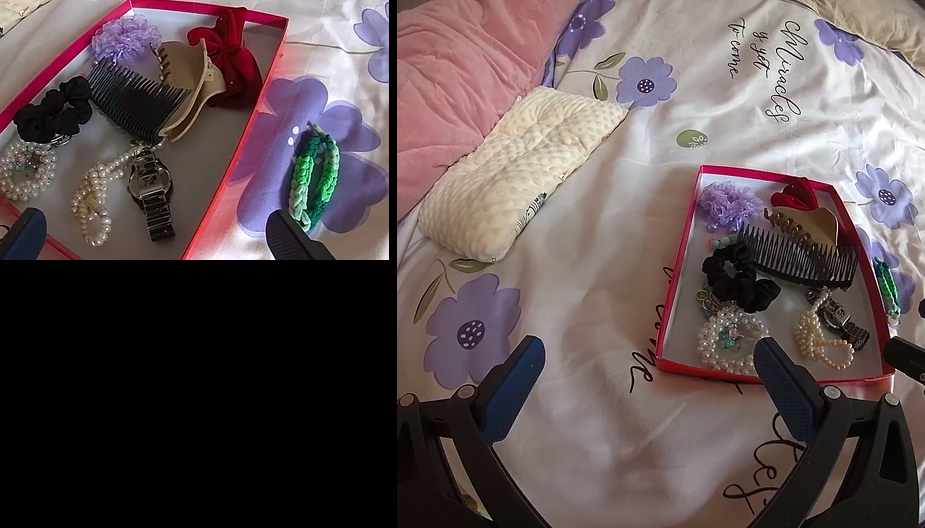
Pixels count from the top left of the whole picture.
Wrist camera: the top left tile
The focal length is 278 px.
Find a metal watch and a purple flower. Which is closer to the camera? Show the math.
Metal watch: at (155, 188), depth ≈ 17.8 cm
Purple flower: at (125, 38), depth ≈ 27.6 cm
Comparison: 17.8 < 27.6
Closer: metal watch
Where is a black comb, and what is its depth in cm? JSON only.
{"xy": [139, 104], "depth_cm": 22.0}
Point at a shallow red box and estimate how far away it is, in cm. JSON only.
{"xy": [208, 153], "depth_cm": 20.1}
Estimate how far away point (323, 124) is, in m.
0.202
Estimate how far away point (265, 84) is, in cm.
20.1
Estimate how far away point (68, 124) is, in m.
0.214
